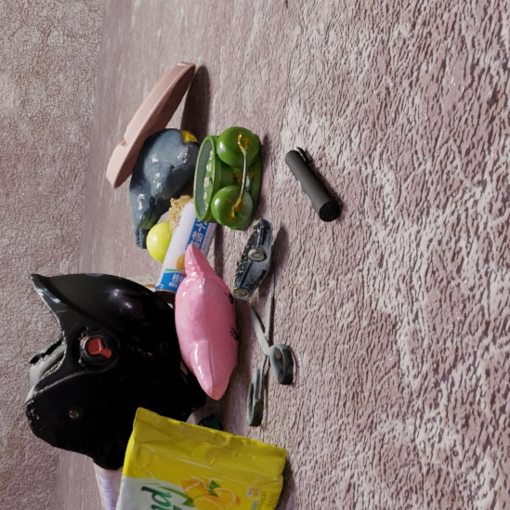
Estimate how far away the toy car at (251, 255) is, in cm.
91.8
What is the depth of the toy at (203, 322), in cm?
101.2
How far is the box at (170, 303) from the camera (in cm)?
128.8
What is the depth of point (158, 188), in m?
1.278
